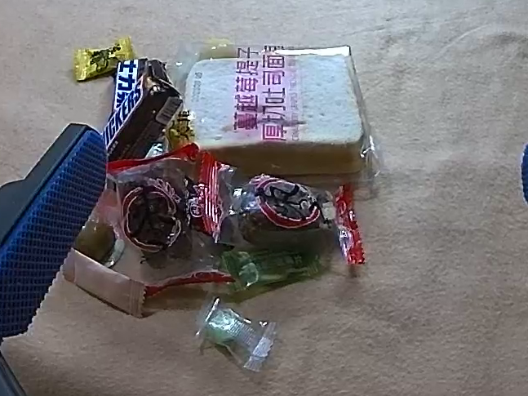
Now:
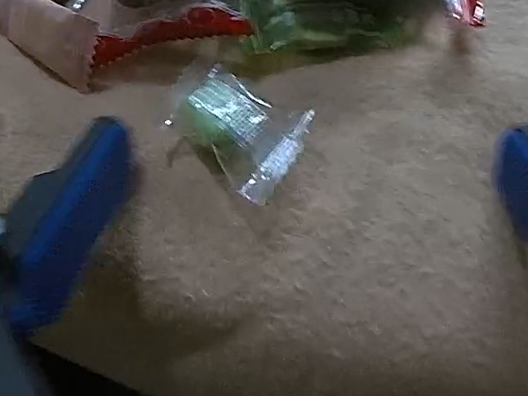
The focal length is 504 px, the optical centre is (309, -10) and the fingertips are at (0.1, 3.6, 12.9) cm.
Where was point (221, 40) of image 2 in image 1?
[215, 283]
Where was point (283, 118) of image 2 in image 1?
[259, 326]
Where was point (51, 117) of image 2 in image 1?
[123, 333]
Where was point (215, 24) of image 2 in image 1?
[212, 278]
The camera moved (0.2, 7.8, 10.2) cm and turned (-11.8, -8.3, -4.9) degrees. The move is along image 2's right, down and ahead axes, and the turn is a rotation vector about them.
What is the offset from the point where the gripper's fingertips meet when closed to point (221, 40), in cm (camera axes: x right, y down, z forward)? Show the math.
Match in image 1: (215, 283)
Lens distortion: too large to triangulate
Estimated depth ≈ 14.5 cm
Right of the camera = (x - centre x) * depth / focal length = (221 - 309) * 14.5 / 504 = -2.5 cm
Down from the camera = (y - centre y) * depth / focal length = (40 - (-10)) * 14.5 / 504 = 1.4 cm
Offset = (right, down, depth) - fingertips = (-2.5, 1.4, 14.5) - (0.1, 3.6, 12.9) = (-2.6, -2.2, 1.6) cm
Between the fingers? no
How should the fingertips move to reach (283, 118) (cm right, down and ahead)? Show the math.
Match in image 1: (259, 326)
Lens distortion: too large to triangulate
Estimated depth ≈ 12.7 cm
Right of the camera = (x - centre x) * depth / focal length = (283 - 309) * 12.7 / 504 = -0.7 cm
Down from the camera = (y - centre y) * depth / focal length = (118 - (-10)) * 12.7 / 504 = 3.2 cm
Offset = (right, down, depth) - fingertips = (-0.7, 3.2, 12.7) - (0.1, 3.6, 12.9) = (-0.8, -0.4, -0.2) cm
Between the fingers? yes
